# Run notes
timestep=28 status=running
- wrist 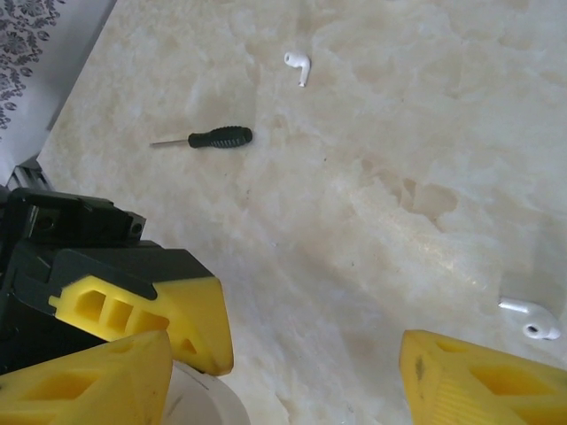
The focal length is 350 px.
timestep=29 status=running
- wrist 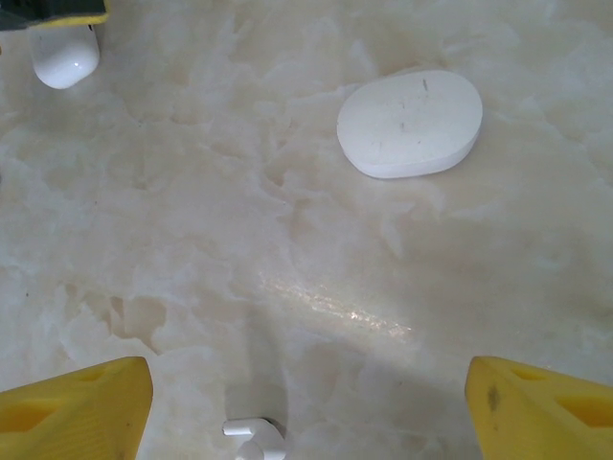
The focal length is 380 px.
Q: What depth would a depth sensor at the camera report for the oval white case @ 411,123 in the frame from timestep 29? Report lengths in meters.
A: 0.153 meters
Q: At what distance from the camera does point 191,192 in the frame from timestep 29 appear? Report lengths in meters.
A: 0.212 meters
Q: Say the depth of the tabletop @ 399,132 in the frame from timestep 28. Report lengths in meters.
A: 0.260 meters
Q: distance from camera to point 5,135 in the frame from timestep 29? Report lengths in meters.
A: 0.270 meters
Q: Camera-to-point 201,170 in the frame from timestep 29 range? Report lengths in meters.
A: 0.212 meters
